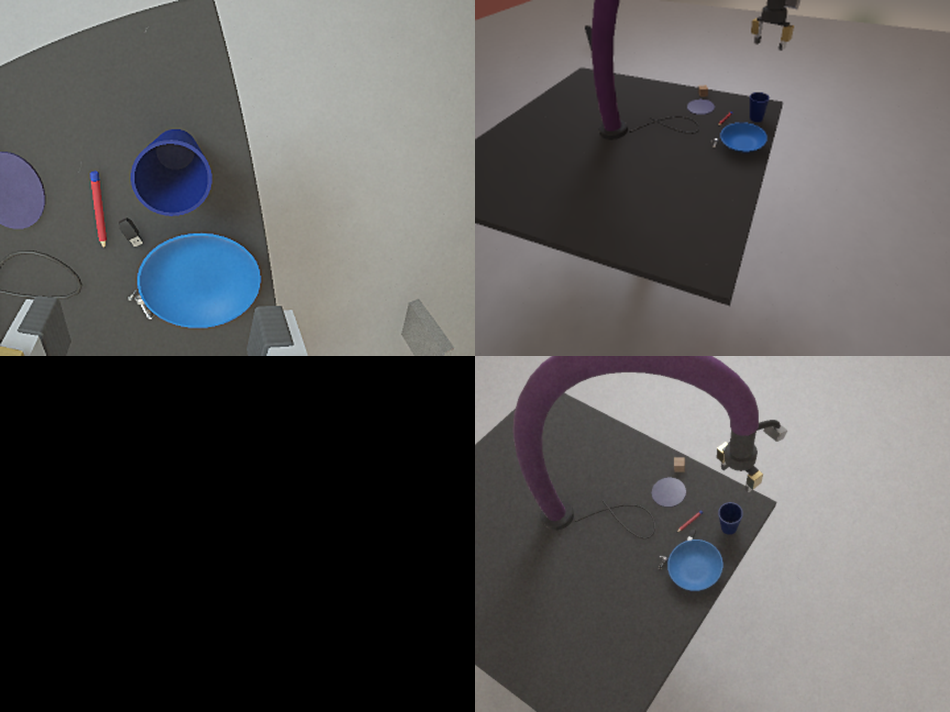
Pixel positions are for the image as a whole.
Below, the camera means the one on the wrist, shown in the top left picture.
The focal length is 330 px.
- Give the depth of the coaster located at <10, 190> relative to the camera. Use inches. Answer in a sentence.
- The coaster located at <10, 190> has a depth from the camera of 12.5 in.
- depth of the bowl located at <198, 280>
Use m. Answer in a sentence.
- From the lens, the bowl located at <198, 280> is about 0.391 m away.
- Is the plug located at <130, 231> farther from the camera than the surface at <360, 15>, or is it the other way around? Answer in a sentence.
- In terms of distance to the camera, between the plug located at <130, 231> and the surface at <360, 15> the larger belongs to the surface at <360, 15>.
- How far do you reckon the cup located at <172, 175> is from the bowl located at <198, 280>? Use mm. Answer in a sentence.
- The estimated distance from the bowl located at <198, 280> to the cup located at <172, 175> is 148 mm.
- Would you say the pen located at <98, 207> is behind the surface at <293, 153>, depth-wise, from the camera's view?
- No
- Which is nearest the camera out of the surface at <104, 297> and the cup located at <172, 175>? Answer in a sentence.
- Comparing how far the surface at <104, 297> and the cup located at <172, 175> are from the camera, the nearer is the cup located at <172, 175>.
